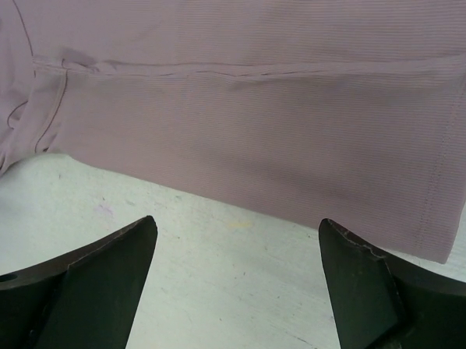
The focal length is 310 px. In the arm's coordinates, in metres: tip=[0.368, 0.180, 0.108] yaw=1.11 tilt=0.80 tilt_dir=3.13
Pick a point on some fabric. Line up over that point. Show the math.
Fabric: at (347, 112)
Going straight down, the gripper lands at: (291, 193)
Error right in the image ≈ 0.038 m
Error up in the image ≈ 0.059 m
Image right, in the arm's axes = (cos(yaw), sin(yaw)) = (cos(1.11), sin(1.11)) = (0.445, 0.896)
Image up, in the arm's axes = (-sin(yaw), cos(yaw)) = (-0.896, 0.445)
Move = error right × image right + error up × image up = 0.038 × (0.445, 0.896) + 0.059 × (-0.896, 0.445) = (-0.036, 0.060) m
Goal = tip + move = (0.368, 0.180) + (-0.036, 0.060) = (0.332, 0.240) m
Length of the move = √((-0.036)² + 0.060²) = 0.070 m
Lined up before moving (within 0.02 m)? 0.070 ≥ 0.02, so no
